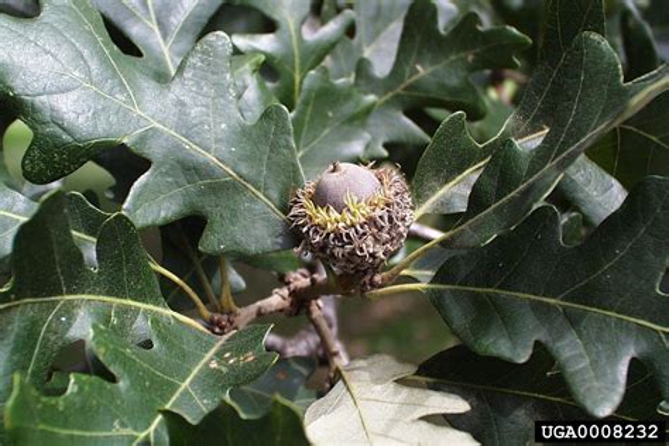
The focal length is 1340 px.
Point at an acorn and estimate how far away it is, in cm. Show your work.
Pixel: (353, 219)
Edges: (298, 249), (408, 191)
Apparent size = √((408 - 298)² + (249 - 191)²) = 124 px
Physical size ≈ 3.1 cm
Distance = focal length · physical size / apparent size = 1340 · 3.1 / 124 = 33.5 cm
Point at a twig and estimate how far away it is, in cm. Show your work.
Pixel: (278, 301)
Edges: (212, 328), (326, 280)
Apparent size = √((326 - 212)² + (328 - 280)²) = 124 px
Physical size ≈ 3.4 cm
Distance = focal length · physical size / apparent size = 1340 · 3.4 / 124 = 36.7 cm
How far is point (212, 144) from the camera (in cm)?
34.3
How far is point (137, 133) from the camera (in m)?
0.34
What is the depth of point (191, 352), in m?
0.33
